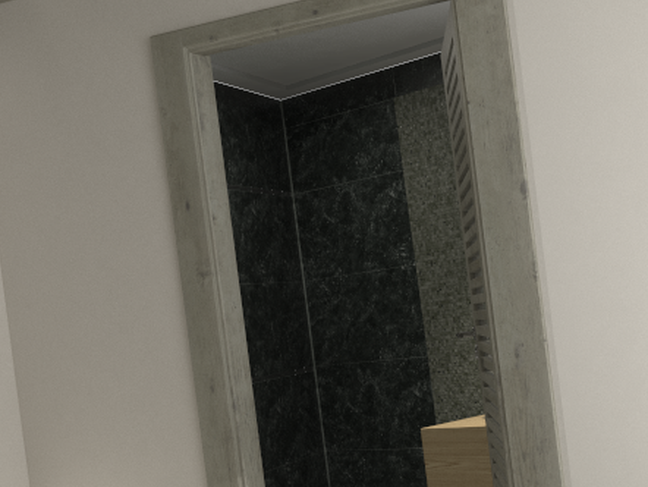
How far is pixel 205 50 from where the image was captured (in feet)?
16.6

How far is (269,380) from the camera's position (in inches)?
305

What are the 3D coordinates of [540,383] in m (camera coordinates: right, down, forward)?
(0.73, 0.47, 4.30)

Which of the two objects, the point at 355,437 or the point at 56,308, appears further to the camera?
the point at 355,437

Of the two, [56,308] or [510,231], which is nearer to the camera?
[510,231]

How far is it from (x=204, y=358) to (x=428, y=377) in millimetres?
2772

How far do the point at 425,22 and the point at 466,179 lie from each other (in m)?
2.06

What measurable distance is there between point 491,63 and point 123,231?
5.61 ft

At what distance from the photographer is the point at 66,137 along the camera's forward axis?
542cm

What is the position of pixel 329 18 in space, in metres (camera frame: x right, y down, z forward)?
(0.03, -0.81, 4.74)

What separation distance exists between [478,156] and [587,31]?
1.84 feet

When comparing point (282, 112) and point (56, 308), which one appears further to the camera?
point (282, 112)

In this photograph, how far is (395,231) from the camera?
7.75 m

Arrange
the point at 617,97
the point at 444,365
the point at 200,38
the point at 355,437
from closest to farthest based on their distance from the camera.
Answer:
the point at 617,97, the point at 200,38, the point at 444,365, the point at 355,437

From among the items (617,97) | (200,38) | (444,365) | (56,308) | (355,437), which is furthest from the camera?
(355,437)

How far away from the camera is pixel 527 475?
4.33 m

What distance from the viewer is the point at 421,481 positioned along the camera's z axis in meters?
7.69

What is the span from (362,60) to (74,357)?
293cm

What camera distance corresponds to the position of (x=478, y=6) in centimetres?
441

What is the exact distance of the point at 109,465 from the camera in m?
5.34

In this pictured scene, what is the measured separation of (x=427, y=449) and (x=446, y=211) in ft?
4.77

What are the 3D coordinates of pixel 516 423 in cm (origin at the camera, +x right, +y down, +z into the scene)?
(66, 62, 435)

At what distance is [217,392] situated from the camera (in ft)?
16.5
